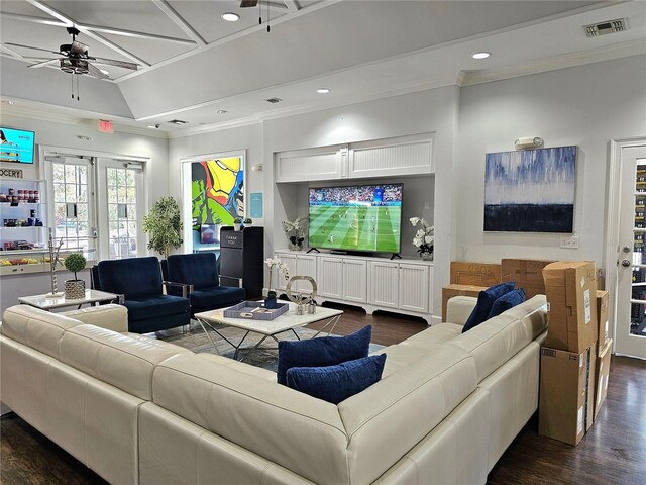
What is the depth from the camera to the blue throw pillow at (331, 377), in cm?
157.7
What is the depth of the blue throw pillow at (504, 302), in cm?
291.8
